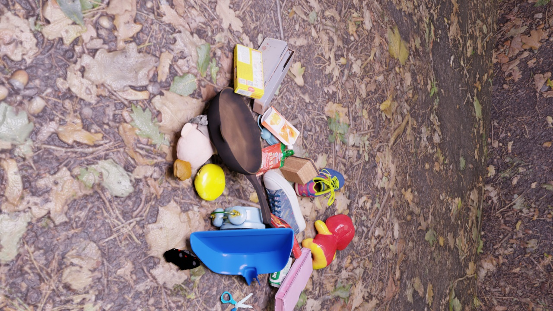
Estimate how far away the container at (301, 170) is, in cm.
119.2
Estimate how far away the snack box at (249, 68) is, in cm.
105.3
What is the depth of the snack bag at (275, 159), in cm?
114.6
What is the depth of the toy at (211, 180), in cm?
99.9
